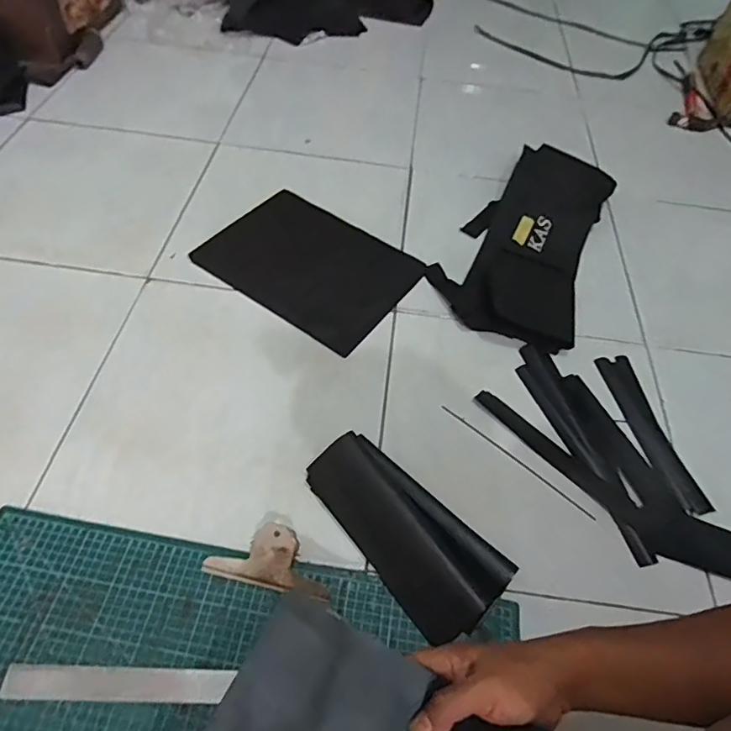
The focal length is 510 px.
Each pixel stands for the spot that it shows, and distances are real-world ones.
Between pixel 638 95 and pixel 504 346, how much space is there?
2.925 feet

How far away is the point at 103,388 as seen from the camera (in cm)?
68.8

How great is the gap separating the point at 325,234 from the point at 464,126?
0.57 meters

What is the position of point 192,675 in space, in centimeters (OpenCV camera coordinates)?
(-17.1, 30.7, 50.7)

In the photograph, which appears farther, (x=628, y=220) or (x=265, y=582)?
(x=628, y=220)

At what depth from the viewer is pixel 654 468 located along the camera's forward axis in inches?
26.64

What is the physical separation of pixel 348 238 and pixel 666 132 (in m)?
0.82

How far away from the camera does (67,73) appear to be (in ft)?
3.91

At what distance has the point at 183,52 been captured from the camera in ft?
4.20

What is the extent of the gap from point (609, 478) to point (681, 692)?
324 millimetres

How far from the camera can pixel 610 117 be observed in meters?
1.18

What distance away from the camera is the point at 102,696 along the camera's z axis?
0.49 m

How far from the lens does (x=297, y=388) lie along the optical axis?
0.71 metres

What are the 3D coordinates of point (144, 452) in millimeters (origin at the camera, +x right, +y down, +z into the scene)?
(-279, 110, 646)

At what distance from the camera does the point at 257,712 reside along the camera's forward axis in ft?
1.22

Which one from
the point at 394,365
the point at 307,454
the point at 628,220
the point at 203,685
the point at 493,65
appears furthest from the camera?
the point at 493,65

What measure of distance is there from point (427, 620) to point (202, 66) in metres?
1.34

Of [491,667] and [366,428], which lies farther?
[366,428]

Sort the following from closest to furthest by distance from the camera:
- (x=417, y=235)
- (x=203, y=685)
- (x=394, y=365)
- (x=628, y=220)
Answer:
(x=203, y=685) < (x=394, y=365) < (x=417, y=235) < (x=628, y=220)

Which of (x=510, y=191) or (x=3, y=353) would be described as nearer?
(x=3, y=353)

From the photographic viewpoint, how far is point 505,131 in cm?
120.6

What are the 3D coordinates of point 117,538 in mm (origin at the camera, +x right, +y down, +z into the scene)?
(-281, 196, 580)

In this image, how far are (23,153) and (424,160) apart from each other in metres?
0.79
